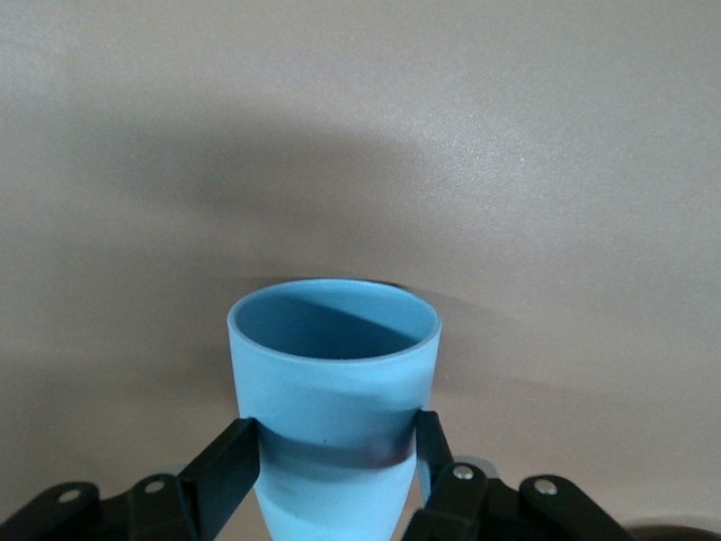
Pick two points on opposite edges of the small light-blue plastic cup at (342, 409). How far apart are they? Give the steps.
True size ~ 6.2 cm
Edge pixels: (239, 409), (418, 409)
Size in the image = 418 - 239 = 179 px
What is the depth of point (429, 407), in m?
0.206
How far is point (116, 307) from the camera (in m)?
0.197
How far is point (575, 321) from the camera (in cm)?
19.6
